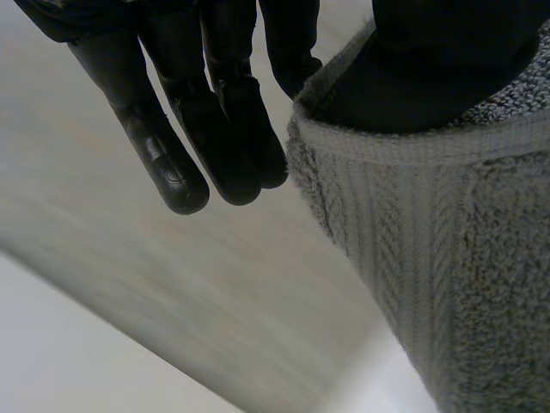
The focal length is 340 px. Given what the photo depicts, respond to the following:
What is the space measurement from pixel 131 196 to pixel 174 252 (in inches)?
4.38

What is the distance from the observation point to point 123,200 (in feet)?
1.742

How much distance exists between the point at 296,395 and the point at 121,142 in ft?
1.690

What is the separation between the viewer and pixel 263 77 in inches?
21.07

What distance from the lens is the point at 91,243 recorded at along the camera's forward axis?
1.746 feet

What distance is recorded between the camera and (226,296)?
55.9 centimetres

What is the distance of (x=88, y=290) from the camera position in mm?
538

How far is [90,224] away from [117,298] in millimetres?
125

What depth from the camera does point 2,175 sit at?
1.683 feet

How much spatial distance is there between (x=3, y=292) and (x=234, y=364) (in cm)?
37.0

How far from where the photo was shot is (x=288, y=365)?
1.904 feet

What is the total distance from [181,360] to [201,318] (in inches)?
3.15

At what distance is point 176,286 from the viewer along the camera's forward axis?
550mm

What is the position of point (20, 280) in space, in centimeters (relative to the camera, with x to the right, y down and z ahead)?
(-39.2, 11.0, 51.3)

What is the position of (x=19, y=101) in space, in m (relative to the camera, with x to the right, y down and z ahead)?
(-0.389, -0.164, 0.506)

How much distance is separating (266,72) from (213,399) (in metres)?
0.529

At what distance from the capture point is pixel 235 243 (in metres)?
0.553

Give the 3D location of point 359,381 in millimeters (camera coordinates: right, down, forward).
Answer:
(132, 272, 530)
